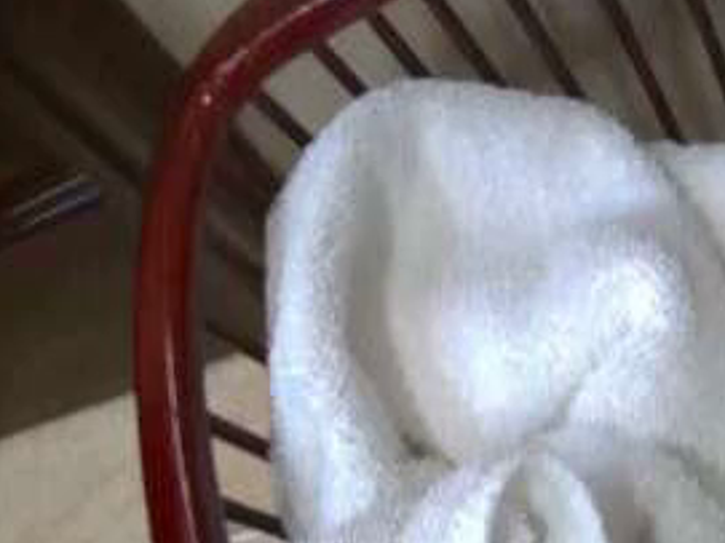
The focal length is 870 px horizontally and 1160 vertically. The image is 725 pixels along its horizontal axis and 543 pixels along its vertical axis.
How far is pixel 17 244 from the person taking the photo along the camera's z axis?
2.020ft

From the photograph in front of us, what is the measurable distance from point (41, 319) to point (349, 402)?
54.1cm

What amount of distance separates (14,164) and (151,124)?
0.280 meters

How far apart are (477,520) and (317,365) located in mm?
54

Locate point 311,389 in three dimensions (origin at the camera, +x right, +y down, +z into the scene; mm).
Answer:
(-11, 21, 203)

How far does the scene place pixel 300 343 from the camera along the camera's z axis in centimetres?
20.6

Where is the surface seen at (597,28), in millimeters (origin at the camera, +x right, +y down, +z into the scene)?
(73, -56, 263)

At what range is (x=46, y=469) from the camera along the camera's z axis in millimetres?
837

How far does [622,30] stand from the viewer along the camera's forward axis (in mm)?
252

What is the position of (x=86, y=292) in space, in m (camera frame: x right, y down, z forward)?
(-0.194, 0.013, 0.662)

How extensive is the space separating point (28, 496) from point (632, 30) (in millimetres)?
734

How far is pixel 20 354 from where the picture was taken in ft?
2.406

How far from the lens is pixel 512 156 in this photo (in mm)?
220

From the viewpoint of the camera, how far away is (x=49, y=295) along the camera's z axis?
0.663m

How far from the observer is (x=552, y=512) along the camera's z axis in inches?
6.55

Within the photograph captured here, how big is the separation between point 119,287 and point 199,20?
0.385 m

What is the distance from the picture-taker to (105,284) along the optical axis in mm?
654
